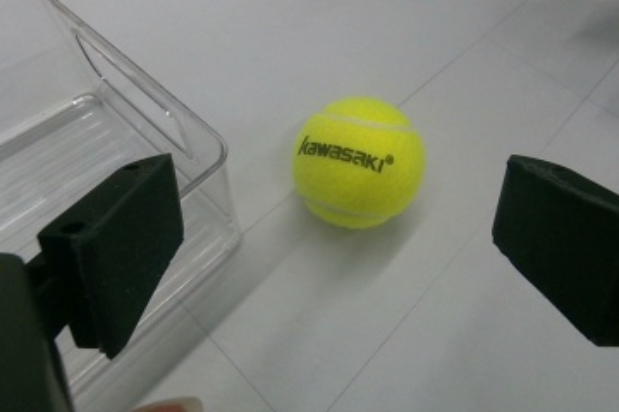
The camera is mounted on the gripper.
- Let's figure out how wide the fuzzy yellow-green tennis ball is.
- about 6.2 cm
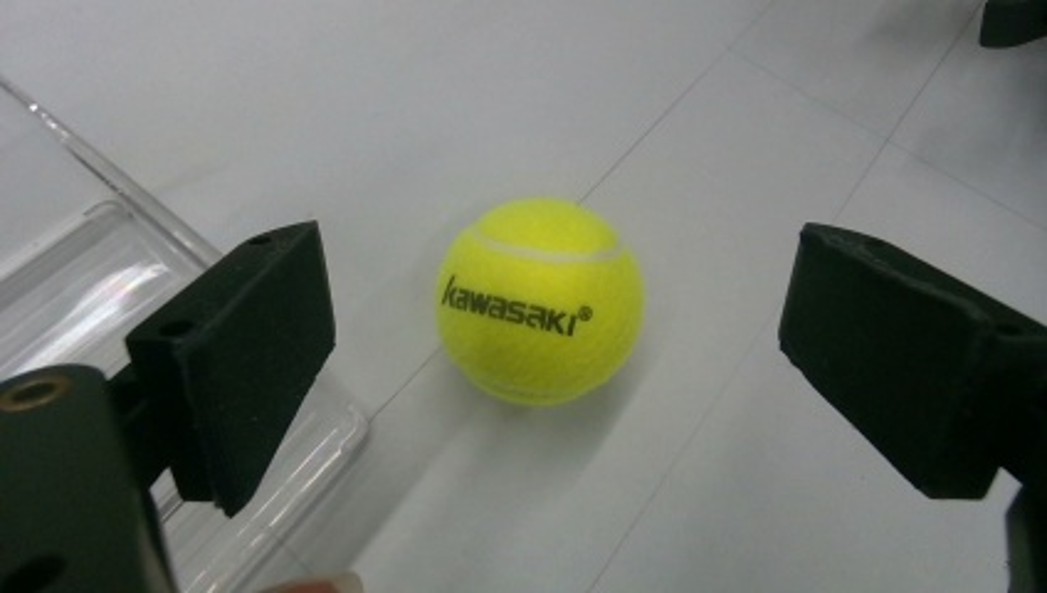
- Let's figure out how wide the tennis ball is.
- about 5.9 cm
